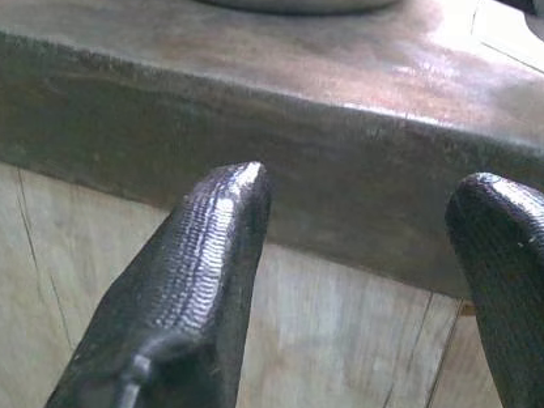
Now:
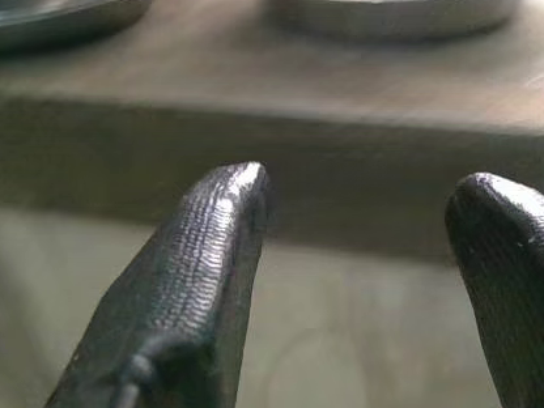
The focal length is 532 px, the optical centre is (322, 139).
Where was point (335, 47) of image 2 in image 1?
[210, 7]
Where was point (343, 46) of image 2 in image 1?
[217, 7]
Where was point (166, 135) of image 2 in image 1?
[0, 64]
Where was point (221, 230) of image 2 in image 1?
on the gripper
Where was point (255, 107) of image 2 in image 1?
[85, 46]
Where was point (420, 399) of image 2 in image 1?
[260, 381]
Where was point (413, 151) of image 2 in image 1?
[228, 112]
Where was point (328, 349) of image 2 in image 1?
hidden
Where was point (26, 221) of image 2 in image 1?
out of view
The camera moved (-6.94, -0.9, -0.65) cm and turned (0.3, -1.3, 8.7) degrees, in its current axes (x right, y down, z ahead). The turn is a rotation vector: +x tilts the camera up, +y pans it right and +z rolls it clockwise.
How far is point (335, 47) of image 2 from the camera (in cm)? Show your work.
Same point in image 1: (210, 7)
Lens distortion: small
With the camera's turn undone = (210, 7) rotated by (-0.3, 1.3, -8.7) degrees = (204, 28)
Shift in x = 204 − 335 = -131 px
Pixels from centre = 204 − 322 = -118 px
Depth = (focal length × move right − pixels from centre × move ahead) ÷ shift = (532 × (-6.94) − (-118) × (-0.65)) ÷ (-131) = (-3692.08 − 76.7) ÷ (-131) = -3768.78 ÷ (-131) = 28.8 cm
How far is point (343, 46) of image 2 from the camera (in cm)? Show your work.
Same point in image 1: (217, 7)
Lens distortion: small
With the camera's turn undone = (217, 7) rotated by (-0.3, 1.3, -8.7) degrees = (211, 27)
Shift in x = 211 − 343 = -132 px
Pixels from centre = 211 − 322 = -111 px
Depth = (focal length × move right − pixels from centre × move ahead) ÷ shift = (532 × (-6.94) − (-111) × (-0.65)) ÷ (-132) = (-3692.08 − 72.15) ÷ (-132) = -3764.23 ÷ (-132) = 28.5 cm
